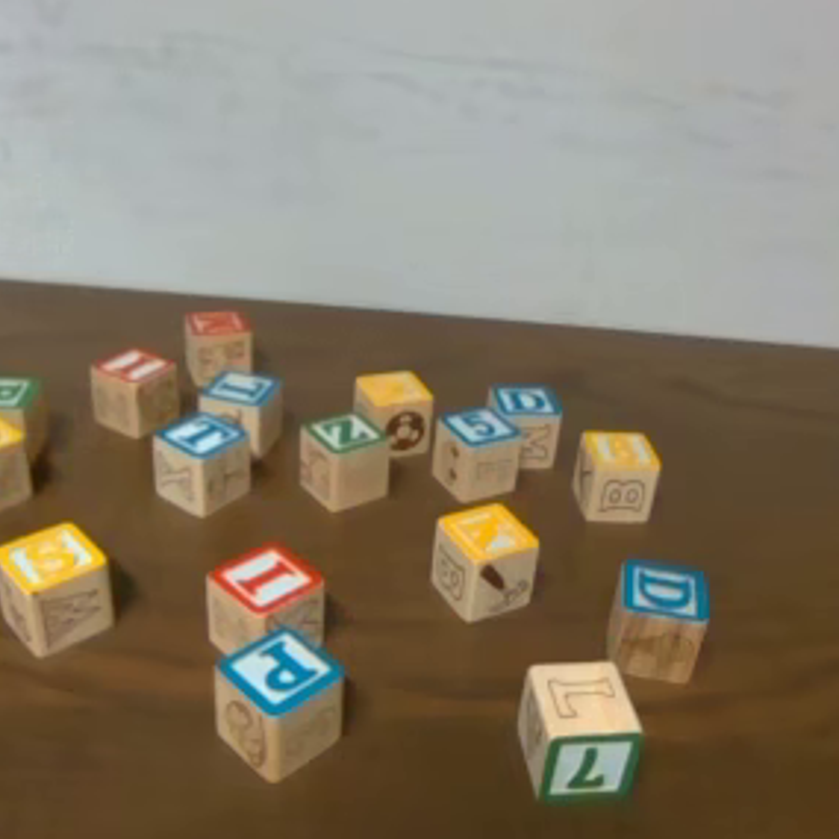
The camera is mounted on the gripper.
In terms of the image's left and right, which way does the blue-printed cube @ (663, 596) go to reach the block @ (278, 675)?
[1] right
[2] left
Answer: [2] left
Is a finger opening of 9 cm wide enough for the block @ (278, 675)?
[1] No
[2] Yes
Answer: [2] Yes
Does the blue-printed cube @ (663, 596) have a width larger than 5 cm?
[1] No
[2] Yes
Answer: [1] No
